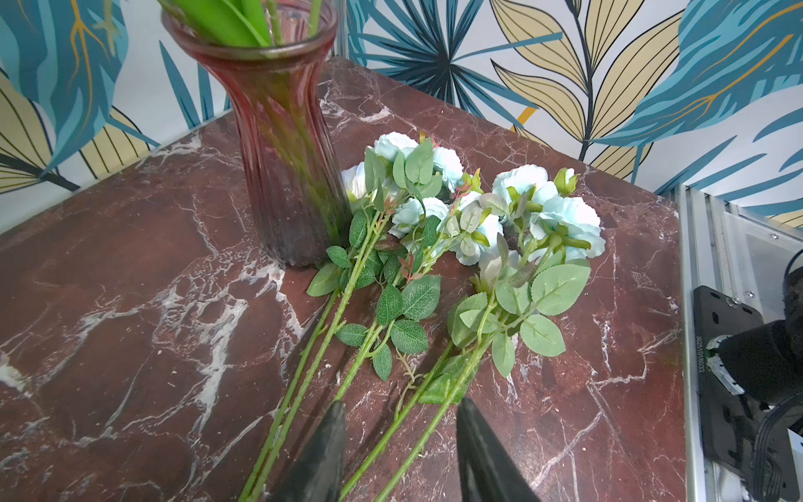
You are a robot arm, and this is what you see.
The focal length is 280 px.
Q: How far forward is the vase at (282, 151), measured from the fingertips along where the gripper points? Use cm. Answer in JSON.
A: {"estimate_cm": 18}
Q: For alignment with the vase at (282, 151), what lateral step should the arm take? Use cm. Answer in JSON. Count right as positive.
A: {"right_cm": -10}
